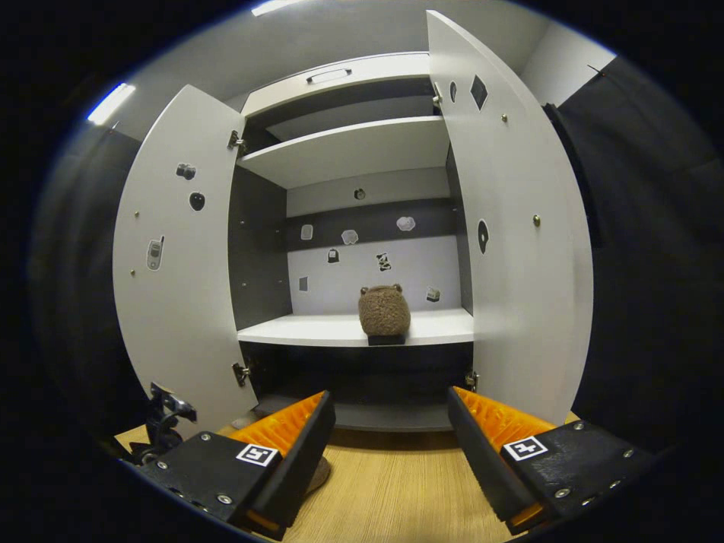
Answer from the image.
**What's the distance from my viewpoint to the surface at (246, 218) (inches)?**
The surface at (246, 218) sits about 21.4 inches away.

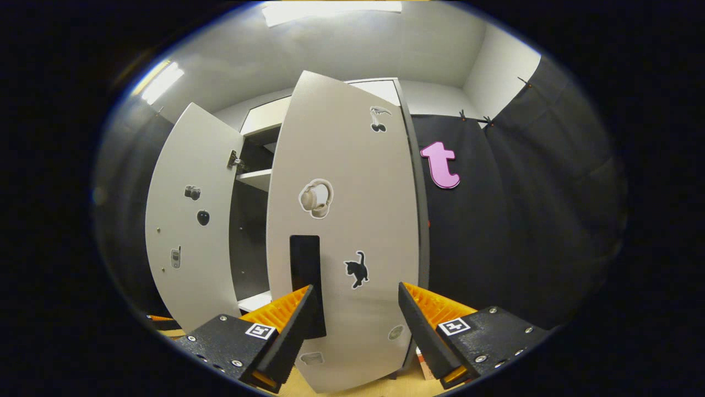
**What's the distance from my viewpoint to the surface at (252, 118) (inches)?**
The surface at (252, 118) sits about 19.1 inches away.

